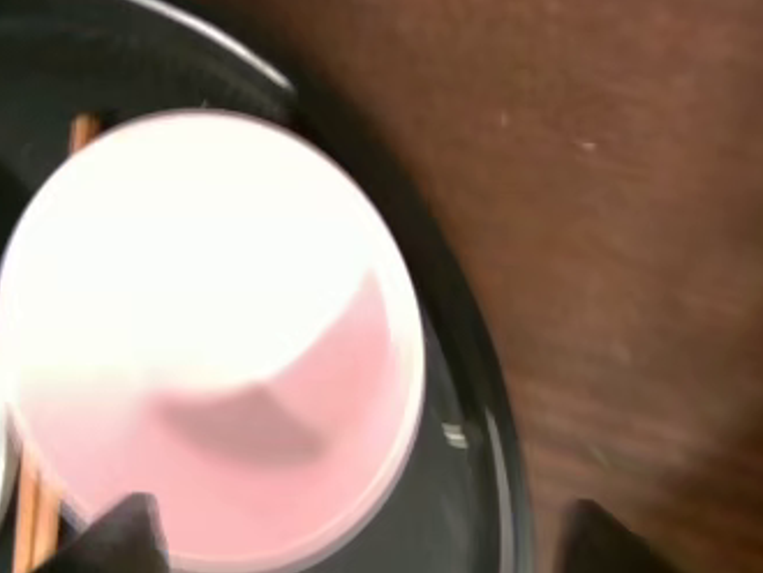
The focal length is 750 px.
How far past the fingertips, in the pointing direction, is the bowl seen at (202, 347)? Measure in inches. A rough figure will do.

5

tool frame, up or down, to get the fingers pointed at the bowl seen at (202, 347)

down

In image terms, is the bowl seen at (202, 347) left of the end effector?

yes

